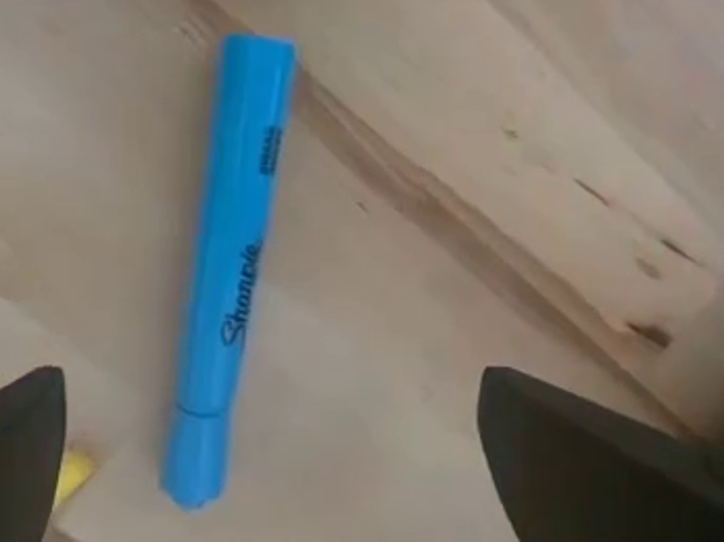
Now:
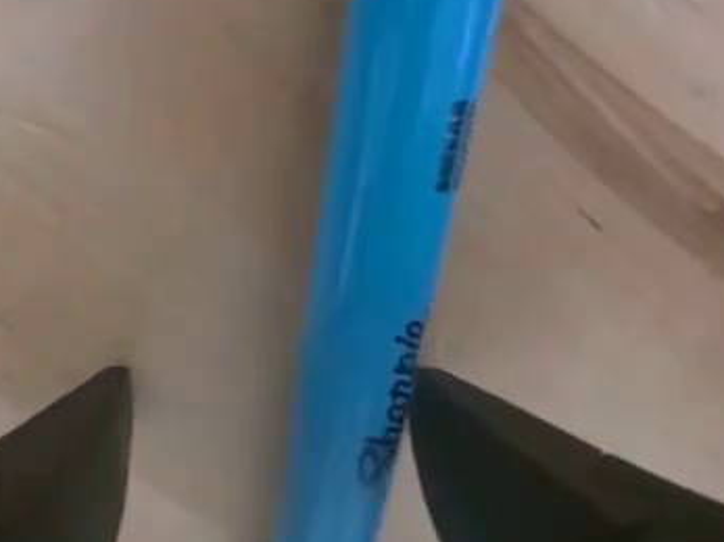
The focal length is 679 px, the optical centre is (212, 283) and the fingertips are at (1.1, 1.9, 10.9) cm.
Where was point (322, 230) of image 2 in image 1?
[202, 197]
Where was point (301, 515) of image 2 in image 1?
[187, 369]
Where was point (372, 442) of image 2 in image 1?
[228, 317]
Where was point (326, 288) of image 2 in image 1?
[204, 227]
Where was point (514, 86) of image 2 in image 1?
[318, 133]
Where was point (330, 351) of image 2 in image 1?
[206, 261]
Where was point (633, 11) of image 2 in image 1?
[374, 92]
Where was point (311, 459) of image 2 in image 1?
[193, 331]
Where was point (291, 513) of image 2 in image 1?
[181, 371]
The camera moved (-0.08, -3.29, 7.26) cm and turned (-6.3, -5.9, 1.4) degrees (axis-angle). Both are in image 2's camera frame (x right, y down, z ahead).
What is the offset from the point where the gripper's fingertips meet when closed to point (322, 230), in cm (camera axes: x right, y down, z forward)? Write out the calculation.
Same point in image 1: (202, 197)
Lens distortion: small
With the camera's turn undone = (202, 197) rotated by (6.3, 5.9, -1.4) degrees = (270, 119)
Disparity in y = 119 - 230 = -111 px
Pixels from centre = 119 - 283 = -164 px
Depth = (focal length * move down - pixels from centre * move ahead) / disparity = (679 * (-3.29) - (-164) * 7.26) / (-111) = (-2233.91 - (-1190.64)) / (-111) = -1043.27 / (-111) = 9.4 cm
Right of the camera = (x - centre x) * depth / focal length = (322 - 212) * 9.4 / 679 = 1.5 cm
Down from the camera = (y - centre y) * depth / focal length = (230 - 283) * 9.4 / 679 = -0.7 cm
From the fingertips = (right, down, depth) - fingertips = (1.5, -0.7, 9.4) - (1.1, 1.9, 10.9) = (0.4, -2.6, -1.5) cm
Between the fingers? no
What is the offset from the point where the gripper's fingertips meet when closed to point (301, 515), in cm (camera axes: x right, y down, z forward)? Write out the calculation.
Same point in image 1: (187, 369)
Lens distortion: small
With the camera's turn undone = (187, 369) rotated by (6.3, 5.9, -1.4) degrees = (258, 294)
Disparity in y = 294 - 515 = -221 px
Pixels from centre = 294 - 283 = 11 px
Depth = (focal length * move down - pixels from centre * move ahead) / disparity = (679 * (-3.29) - 11 * 7.26) / (-221) = (-2233.91 - 79.86) / (-221) = -2313.77 / (-221) = 10.5 cm
Right of the camera = (x - centre x) * depth / focal length = (301 - 212) * 10.5 / 679 = 1.4 cm
Down from the camera = (y - centre y) * depth / focal length = (515 - 283) * 10.5 / 679 = 3.6 cm
From the fingertips = (right, down, depth) - fingertips = (1.4, 3.6, 10.5) - (1.1, 1.9, 10.9) = (0.3, 1.7, -0.4) cm
Between the fingers? maybe
